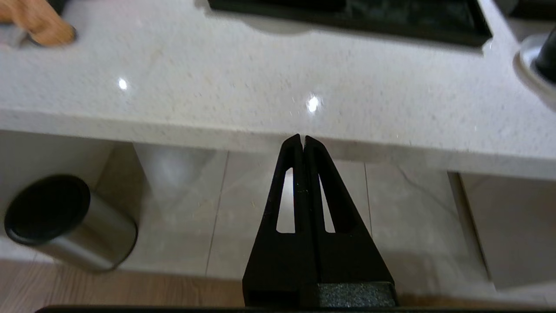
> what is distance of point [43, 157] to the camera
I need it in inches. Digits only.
36.5
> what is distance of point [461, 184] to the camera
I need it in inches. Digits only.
48.2
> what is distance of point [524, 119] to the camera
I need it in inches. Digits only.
11.8
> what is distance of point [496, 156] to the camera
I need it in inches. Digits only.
11.3
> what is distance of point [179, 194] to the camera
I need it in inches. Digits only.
47.0
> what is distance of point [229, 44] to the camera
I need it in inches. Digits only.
13.5
